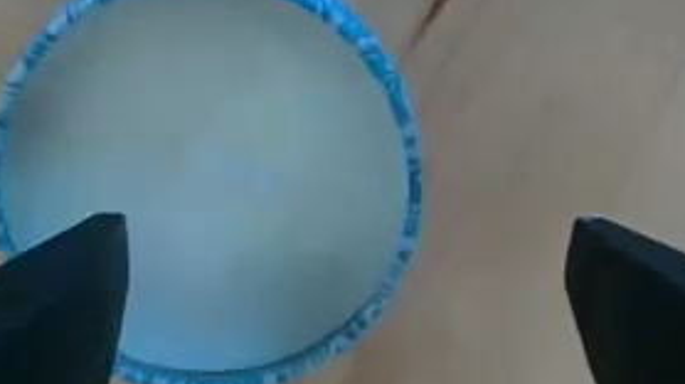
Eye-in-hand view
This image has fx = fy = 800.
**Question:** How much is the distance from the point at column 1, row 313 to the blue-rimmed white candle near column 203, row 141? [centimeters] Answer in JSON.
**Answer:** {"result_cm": 4.3}

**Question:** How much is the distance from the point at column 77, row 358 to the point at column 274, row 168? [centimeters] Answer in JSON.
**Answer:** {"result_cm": 3.8}

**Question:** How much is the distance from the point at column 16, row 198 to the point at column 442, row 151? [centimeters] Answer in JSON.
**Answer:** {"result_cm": 7.3}

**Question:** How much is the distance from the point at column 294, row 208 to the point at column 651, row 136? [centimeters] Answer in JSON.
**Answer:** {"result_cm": 7.1}

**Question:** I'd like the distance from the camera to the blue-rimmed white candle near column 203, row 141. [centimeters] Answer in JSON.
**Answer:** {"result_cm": 11.0}

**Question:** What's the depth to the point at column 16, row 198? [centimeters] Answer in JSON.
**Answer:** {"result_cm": 10.5}

